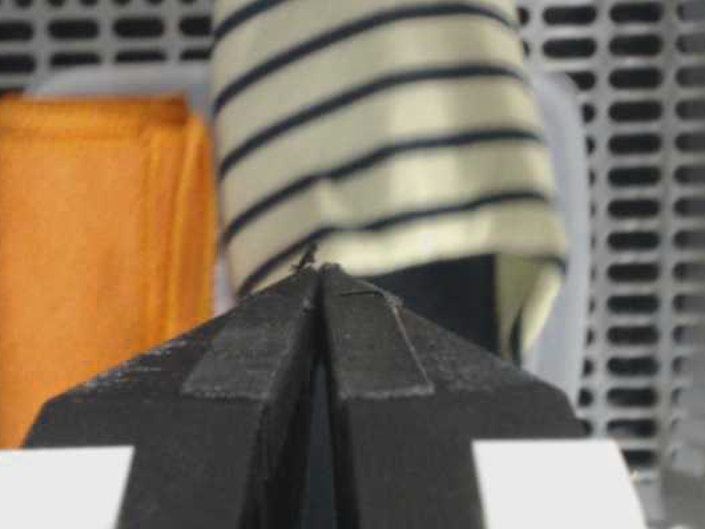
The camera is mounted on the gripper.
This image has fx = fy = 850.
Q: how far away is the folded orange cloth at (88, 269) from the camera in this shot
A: about 28.3 cm
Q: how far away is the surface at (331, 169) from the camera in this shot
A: about 24.4 cm
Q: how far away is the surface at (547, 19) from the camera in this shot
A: about 39.7 cm
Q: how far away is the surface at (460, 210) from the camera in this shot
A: about 23.8 cm
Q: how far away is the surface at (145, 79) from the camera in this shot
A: about 29.5 cm
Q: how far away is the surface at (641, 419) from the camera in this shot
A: about 42.6 cm
